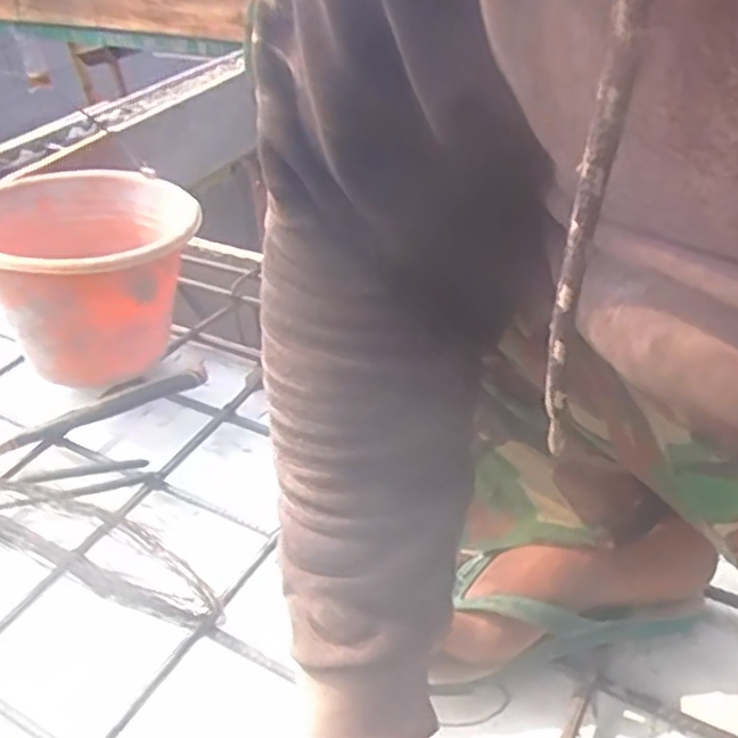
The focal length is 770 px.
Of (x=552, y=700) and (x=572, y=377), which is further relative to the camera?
(x=552, y=700)

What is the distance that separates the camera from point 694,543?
57.5 cm

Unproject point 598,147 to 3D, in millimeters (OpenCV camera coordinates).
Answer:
(52, -50, 180)

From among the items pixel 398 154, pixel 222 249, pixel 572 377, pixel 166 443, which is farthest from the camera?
pixel 222 249

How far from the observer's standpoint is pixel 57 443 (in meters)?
0.754

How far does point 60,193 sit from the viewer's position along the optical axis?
90.1 centimetres

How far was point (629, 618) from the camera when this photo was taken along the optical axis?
1.896 feet

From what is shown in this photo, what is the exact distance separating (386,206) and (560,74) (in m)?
0.107

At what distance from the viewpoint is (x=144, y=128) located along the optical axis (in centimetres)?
157.7

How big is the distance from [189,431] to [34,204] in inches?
12.41

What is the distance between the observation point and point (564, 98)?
219 mm

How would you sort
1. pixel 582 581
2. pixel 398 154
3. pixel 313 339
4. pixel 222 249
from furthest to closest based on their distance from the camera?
pixel 222 249
pixel 582 581
pixel 313 339
pixel 398 154

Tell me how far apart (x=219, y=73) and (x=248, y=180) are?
277mm

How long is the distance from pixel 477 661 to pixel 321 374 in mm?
288

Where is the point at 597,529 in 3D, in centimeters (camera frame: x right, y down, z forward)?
(15.7, 11.1, 53.5)

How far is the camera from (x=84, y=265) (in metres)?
0.695

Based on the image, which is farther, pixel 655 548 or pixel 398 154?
pixel 655 548

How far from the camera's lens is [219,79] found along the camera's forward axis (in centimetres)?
181.1

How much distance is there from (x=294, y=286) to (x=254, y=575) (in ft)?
1.234

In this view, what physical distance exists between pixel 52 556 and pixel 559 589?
0.406m

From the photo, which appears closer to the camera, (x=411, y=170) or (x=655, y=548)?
(x=411, y=170)

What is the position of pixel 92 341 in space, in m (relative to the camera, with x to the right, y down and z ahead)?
(-0.289, -0.029, 0.789)

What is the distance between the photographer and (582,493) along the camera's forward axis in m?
0.540
